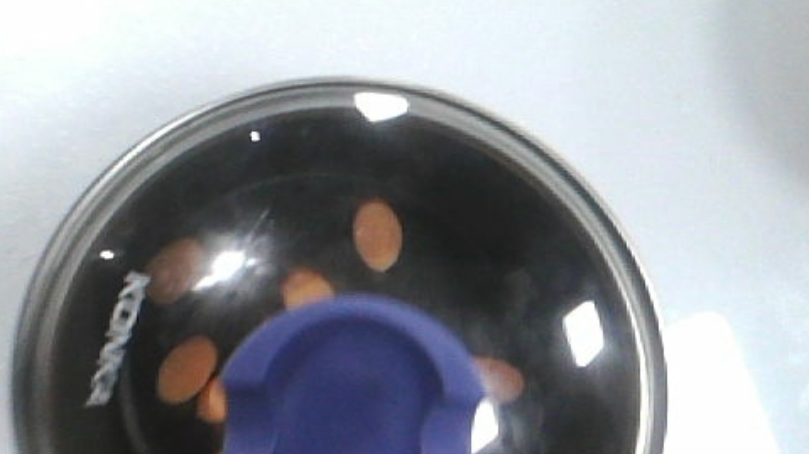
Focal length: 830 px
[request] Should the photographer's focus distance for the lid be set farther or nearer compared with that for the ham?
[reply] Nearer
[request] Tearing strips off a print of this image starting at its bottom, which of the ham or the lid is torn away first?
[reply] The lid
